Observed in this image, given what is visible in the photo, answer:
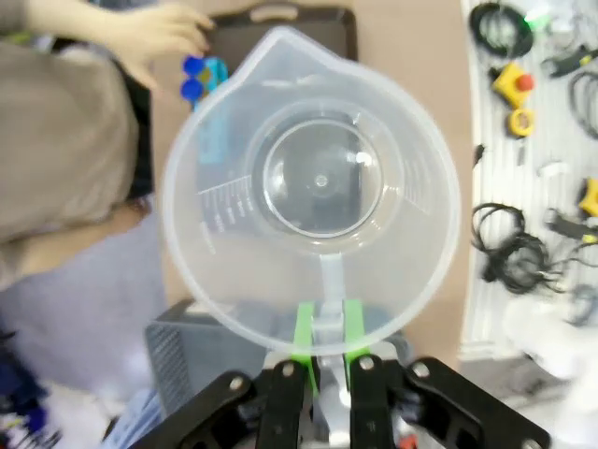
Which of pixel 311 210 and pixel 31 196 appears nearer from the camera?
pixel 311 210

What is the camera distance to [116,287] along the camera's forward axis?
5.532ft

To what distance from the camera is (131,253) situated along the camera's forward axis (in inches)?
64.60

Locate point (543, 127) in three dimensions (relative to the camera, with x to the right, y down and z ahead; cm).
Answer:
(58.9, -24.9, 65.4)

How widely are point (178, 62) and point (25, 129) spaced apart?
1.015 feet

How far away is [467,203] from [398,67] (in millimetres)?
275

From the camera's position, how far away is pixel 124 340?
1.747 metres

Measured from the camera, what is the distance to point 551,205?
0.685 metres

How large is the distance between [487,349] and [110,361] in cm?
204.3

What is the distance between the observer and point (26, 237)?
47.6cm

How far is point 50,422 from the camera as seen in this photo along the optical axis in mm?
2034

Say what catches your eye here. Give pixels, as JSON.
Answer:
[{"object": "beaker", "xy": [319, 187]}]

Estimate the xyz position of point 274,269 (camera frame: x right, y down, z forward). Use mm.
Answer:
(-13, 18, 155)

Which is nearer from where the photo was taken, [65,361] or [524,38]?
[524,38]

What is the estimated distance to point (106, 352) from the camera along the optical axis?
178.2 centimetres

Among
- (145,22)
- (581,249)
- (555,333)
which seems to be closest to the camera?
(145,22)

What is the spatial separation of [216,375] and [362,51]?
0.700m

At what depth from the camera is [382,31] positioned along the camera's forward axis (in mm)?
526
